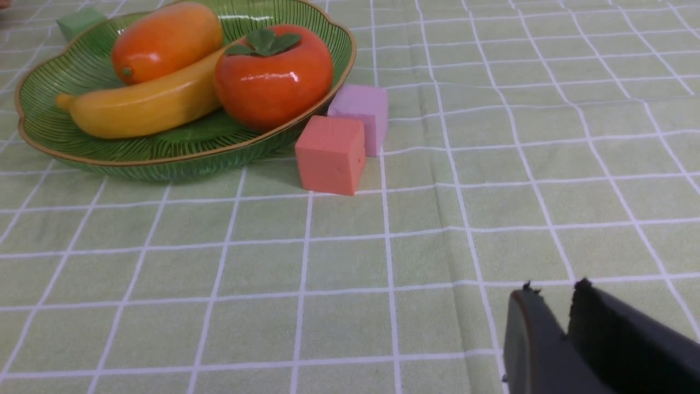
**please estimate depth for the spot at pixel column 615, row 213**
~0.293 m

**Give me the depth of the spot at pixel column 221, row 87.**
~0.332 m

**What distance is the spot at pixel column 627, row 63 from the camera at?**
~0.411 m

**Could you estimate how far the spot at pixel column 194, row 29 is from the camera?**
~0.387 m

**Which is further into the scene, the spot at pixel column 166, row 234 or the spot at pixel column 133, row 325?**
the spot at pixel column 166, row 234

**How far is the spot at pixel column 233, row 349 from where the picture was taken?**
~0.245 m

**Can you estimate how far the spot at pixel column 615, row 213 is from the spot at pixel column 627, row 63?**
~0.184 m

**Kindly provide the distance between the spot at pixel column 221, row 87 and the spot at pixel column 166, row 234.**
~0.104 m

